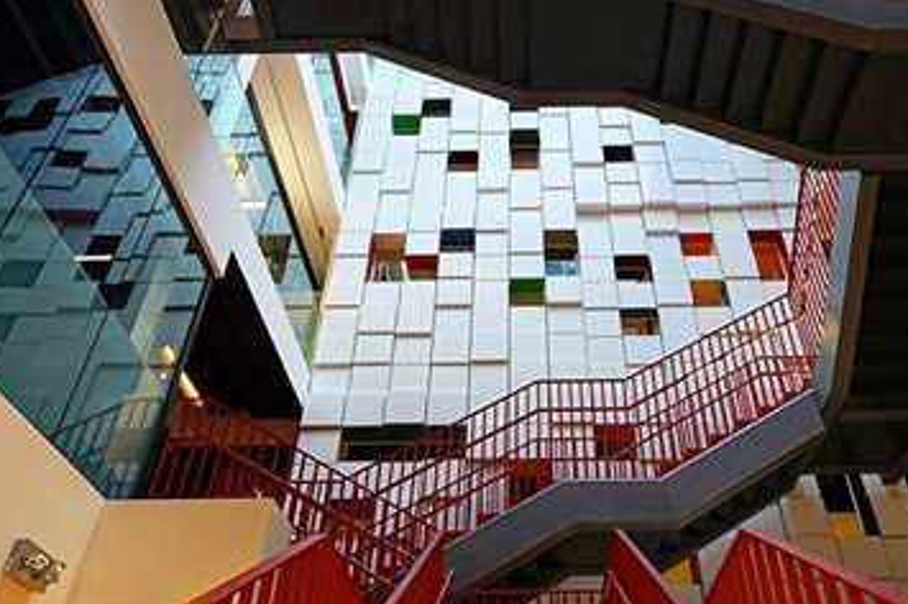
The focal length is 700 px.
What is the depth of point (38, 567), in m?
3.830
